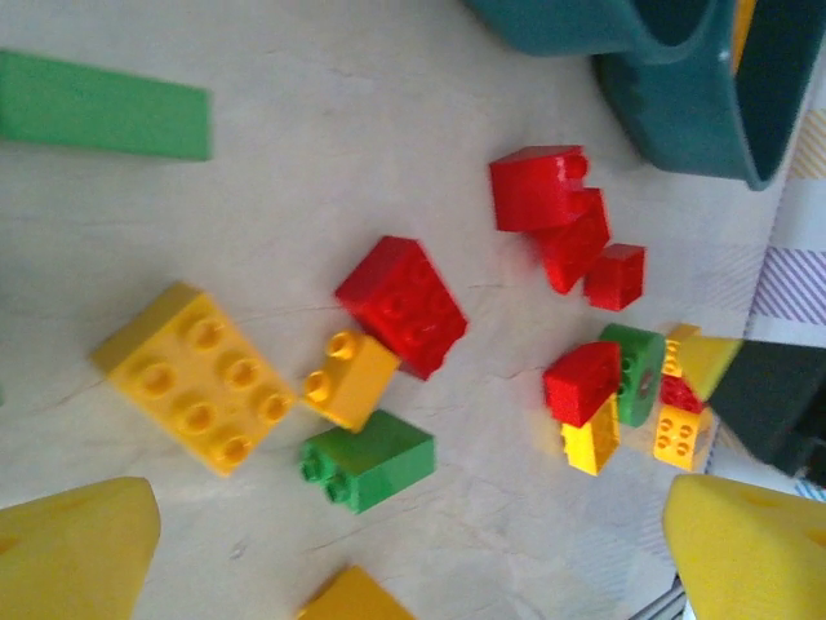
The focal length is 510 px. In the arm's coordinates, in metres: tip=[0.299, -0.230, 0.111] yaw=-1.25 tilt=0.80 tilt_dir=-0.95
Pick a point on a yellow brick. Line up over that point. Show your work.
Yellow brick: at (178, 361)
Going straight down, the gripper lands at: (230, 395)
Offset right in the picture ≈ -0.014 m
Offset up in the picture ≈ 0.013 m
Picture right, in the arm's axes = (cos(yaw), sin(yaw)) = (cos(-1.25), sin(-1.25)) = (0.315, -0.949)
Picture up, in the arm's axes = (-sin(yaw), cos(yaw)) = (0.949, 0.315)
Move = offset right · picture right + offset up · picture up = -0.014 · (0.315, -0.949) + 0.013 · (0.949, 0.315) = (0.008, 0.017) m
Goal = tip + move = (0.299, -0.230) + (0.008, 0.017) = (0.307, -0.213) m
Distance to move = √(0.008² + 0.017²) = 0.019 m
Lined up before the move (within 0.02 m)? 0.019 < 0.02, so yes
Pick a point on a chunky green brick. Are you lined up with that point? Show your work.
Chunky green brick: at (643, 348)
Going straight down, the gripper lands at: (230, 395)
Offset right in the picture ≈ 0.255 m
Offset up in the picture ≈ -0.041 m (measured parallel to the ground, though from here the point appears above the landing spot)
Picture right, in the arm's axes = (cos(yaw), sin(yaw)) = (cos(-1.25), sin(-1.25)) = (0.315, -0.949)
Picture up, in the arm's axes = (-sin(yaw), cos(yaw)) = (0.949, 0.315)
Move = offset right · picture right + offset up · picture up = 0.255 · (0.315, -0.949) + (-0.041) · (0.949, 0.315) = (0.041, -0.255) m
Goal = tip + move = (0.299, -0.230) + (0.041, -0.255) = (0.340, -0.485) m
Distance to move = √(0.041² + (-0.255)²) = 0.258 m
Lined up (within 0.02 m)? 0.258 ≥ 0.02, so no
